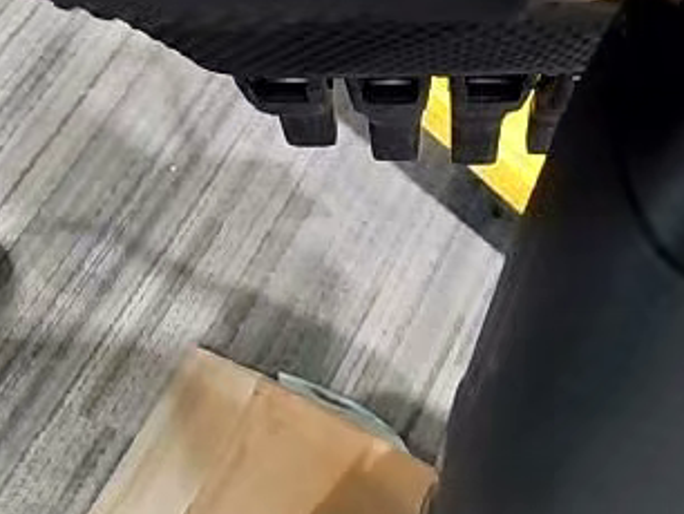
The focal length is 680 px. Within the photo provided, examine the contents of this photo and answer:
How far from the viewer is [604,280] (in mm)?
65

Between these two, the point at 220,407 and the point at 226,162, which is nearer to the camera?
the point at 220,407

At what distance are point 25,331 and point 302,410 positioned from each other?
0.240m

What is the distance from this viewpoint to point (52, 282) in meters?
0.584

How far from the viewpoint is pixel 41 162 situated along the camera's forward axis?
58.2cm

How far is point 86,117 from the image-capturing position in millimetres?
592

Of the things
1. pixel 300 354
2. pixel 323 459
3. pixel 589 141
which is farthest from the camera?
pixel 300 354

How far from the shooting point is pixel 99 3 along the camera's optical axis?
0.234 ft

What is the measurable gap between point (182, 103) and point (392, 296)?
0.272m

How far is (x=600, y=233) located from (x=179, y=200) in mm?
582

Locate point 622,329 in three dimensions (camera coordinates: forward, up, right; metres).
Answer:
(0.065, -0.007, 0.028)

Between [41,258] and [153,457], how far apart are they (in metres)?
0.180

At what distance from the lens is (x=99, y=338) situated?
1.955 feet

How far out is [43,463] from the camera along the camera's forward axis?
0.582 m

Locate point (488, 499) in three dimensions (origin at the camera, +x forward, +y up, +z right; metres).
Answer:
(0.085, -0.030, 0.018)

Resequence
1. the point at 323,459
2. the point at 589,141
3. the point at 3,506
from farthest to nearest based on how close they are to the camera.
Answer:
the point at 3,506, the point at 323,459, the point at 589,141

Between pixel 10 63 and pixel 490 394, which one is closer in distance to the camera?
pixel 490 394

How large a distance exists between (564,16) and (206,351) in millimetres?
544

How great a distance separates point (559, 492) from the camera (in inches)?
3.02

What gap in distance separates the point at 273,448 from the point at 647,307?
0.436 metres

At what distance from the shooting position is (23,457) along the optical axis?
57.6 cm

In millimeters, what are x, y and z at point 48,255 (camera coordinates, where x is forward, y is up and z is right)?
(583, 3, -229)

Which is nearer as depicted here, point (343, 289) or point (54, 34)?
point (54, 34)
